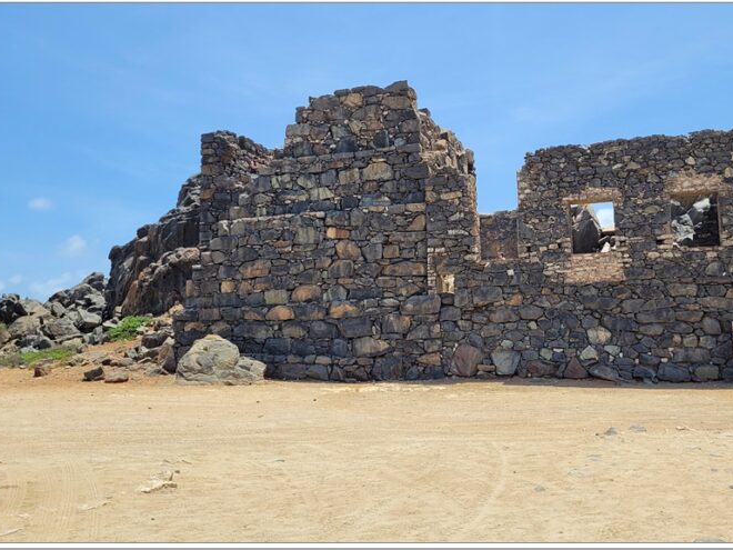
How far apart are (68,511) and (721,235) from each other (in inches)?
429

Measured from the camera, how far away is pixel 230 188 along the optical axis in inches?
722

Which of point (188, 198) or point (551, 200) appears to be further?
point (188, 198)

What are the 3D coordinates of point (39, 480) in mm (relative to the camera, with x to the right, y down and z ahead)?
(-2381, 1499, 5316)

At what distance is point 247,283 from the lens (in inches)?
543

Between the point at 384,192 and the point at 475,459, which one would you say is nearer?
the point at 475,459

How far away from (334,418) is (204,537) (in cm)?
432

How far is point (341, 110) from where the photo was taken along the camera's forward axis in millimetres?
13731

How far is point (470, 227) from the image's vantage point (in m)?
12.5

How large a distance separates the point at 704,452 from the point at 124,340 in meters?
15.9

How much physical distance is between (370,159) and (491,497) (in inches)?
377

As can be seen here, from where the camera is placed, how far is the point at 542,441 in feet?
20.8

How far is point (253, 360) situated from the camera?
1272 centimetres

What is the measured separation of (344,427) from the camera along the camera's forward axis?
752 cm

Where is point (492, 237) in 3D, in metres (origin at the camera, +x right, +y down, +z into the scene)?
(3.41, -1.02, 19.01)

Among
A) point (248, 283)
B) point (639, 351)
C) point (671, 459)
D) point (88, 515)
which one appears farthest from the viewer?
point (248, 283)

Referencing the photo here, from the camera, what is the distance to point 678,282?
11.6 meters

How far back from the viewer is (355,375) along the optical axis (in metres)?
12.7

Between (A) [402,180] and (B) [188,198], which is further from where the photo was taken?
(B) [188,198]

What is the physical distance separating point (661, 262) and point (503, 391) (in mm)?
3678

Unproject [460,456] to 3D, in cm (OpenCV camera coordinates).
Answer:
(77, 149, 578)

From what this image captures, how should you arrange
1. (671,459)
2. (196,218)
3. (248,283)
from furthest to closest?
1. (196,218)
2. (248,283)
3. (671,459)

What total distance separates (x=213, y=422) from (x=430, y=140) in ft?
25.2
